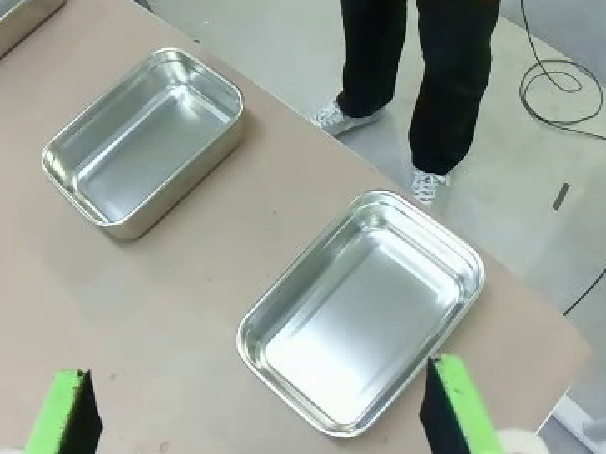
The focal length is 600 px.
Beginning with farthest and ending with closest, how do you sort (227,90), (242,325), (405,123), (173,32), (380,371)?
1. (405,123)
2. (173,32)
3. (227,90)
4. (380,371)
5. (242,325)

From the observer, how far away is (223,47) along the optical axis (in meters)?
1.840

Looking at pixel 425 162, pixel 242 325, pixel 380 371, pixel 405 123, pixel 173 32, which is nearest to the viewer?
pixel 242 325

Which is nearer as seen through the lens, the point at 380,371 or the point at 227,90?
the point at 380,371

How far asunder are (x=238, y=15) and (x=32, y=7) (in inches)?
51.96

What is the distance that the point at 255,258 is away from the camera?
0.536 meters

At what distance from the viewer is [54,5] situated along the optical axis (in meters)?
0.679

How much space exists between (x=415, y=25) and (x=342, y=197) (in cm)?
143.4

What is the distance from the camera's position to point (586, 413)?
1276mm

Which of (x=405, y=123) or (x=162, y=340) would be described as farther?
(x=405, y=123)

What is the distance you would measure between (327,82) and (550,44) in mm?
726

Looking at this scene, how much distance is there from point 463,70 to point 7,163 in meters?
0.869

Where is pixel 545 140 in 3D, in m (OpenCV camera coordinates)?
(0.683, -0.236, 1.589)

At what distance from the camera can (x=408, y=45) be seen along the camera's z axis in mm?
1781

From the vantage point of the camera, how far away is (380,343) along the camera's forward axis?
1.637 feet

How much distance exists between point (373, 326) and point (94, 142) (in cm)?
33.0

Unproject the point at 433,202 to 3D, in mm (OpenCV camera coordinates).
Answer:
(337, -63, 1527)

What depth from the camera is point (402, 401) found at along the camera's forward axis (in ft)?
1.565

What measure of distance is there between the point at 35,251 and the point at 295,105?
4.115 feet

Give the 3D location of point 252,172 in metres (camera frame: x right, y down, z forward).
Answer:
(-0.048, -0.053, 0.573)

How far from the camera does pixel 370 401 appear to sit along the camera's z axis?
1.569ft

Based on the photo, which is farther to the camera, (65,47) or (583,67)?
(583,67)

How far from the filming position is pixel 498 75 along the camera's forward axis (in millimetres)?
1690
